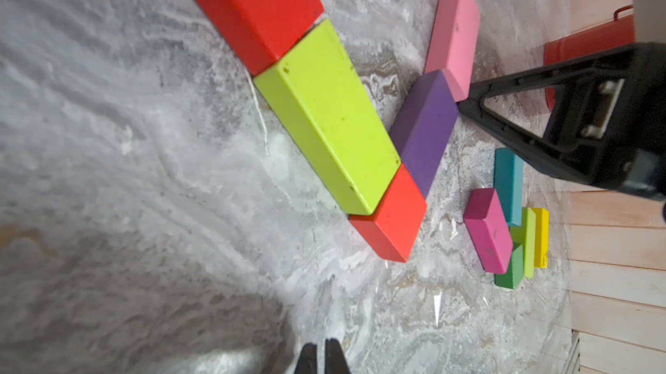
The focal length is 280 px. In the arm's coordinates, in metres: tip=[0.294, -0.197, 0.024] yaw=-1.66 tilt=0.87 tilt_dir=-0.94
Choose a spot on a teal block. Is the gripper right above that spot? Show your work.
Teal block: at (509, 166)
Going straight down, the gripper lands at: (305, 342)
Offset right in the image ≈ 0.200 m
Offset up in the image ≈ 0.080 m
Image right, in the arm's axes = (cos(yaw), sin(yaw)) = (cos(-1.66), sin(-1.66)) = (-0.089, -0.996)
Image up, in the arm's axes = (-sin(yaw), cos(yaw)) = (0.996, -0.089)
Move = offset right × image right + offset up × image up = 0.200 × (-0.089, -0.996) + 0.080 × (0.996, -0.089) = (0.062, -0.206) m
New position = tip + move = (0.294, -0.197) + (0.062, -0.206) = (0.356, -0.403) m
Length of the move = √(0.062² + (-0.206)²) = 0.215 m
Lined up (within 0.02 m)? 0.215 ≥ 0.02, so no
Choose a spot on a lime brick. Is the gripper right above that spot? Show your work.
Lime brick: at (311, 87)
Going straight down, the gripper lands at: (305, 342)
Offset right in the image ≈ -0.012 m, after correcting for the viewing angle (in raw pixels, the point is right of the landing spot)
Offset up in the image ≈ 0.081 m
Image right, in the arm's axes = (cos(yaw), sin(yaw)) = (cos(-1.66), sin(-1.66)) = (-0.089, -0.996)
Image up, in the arm's axes = (-sin(yaw), cos(yaw)) = (0.996, -0.089)
Move = offset right × image right + offset up × image up = -0.012 × (-0.089, -0.996) + 0.081 × (0.996, -0.089) = (0.082, 0.005) m
New position = tip + move = (0.294, -0.197) + (0.082, 0.005) = (0.376, -0.192) m
Length of the move = √(0.082² + 0.005²) = 0.082 m
Lined up (within 0.02 m)? 0.082 ≥ 0.02, so no
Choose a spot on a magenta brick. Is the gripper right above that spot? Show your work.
Magenta brick: at (484, 217)
Going straight down, the gripper lands at: (305, 342)
Offset right in the image ≈ 0.138 m
Offset up in the image ≈ 0.041 m
Image right, in the arm's axes = (cos(yaw), sin(yaw)) = (cos(-1.66), sin(-1.66)) = (-0.089, -0.996)
Image up, in the arm's axes = (-sin(yaw), cos(yaw)) = (0.996, -0.089)
Move = offset right × image right + offset up × image up = 0.138 × (-0.089, -0.996) + 0.041 × (0.996, -0.089) = (0.029, -0.141) m
New position = tip + move = (0.294, -0.197) + (0.029, -0.141) = (0.323, -0.338) m
Length of the move = √(0.029² + (-0.141)²) = 0.144 m
Lined up (within 0.02 m)? 0.144 ≥ 0.02, so no
